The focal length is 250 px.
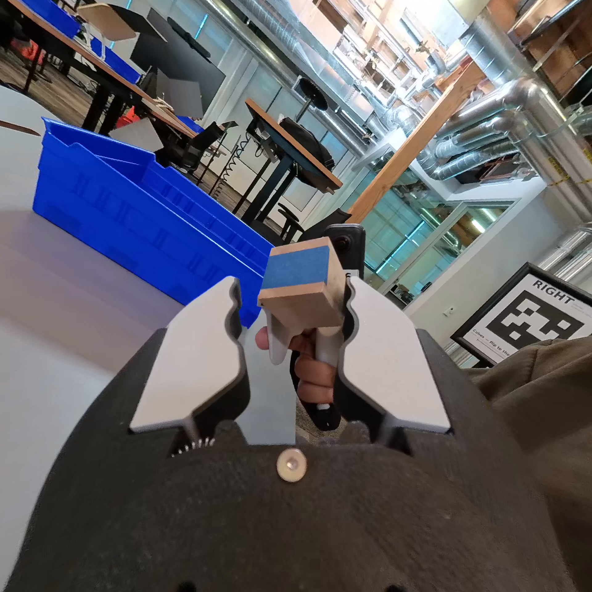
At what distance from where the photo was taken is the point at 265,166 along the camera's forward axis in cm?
305.2

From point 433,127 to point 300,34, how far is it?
3.076 m

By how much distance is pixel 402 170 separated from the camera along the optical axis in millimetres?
2628

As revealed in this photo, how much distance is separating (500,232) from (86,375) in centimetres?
345.7

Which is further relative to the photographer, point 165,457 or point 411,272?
point 411,272

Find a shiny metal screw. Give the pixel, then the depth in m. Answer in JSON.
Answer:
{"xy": [291, 469], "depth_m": 0.053}

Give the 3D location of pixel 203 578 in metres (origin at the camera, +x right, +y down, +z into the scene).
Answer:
(-0.014, 0.042, 0.037)

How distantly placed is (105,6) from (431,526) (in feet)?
9.319

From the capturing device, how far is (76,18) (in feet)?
5.979

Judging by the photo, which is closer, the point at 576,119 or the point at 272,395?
the point at 272,395

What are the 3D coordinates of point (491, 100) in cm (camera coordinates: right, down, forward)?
(156.8, -156.3, 199.0)

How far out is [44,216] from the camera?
287 mm

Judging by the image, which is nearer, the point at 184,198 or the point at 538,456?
the point at 538,456

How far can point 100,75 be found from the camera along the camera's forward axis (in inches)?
73.60

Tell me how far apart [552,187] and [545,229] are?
1.703 ft

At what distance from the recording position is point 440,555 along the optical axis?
39 mm

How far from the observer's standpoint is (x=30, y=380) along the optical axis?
164 mm

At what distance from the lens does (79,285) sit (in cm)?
24.9
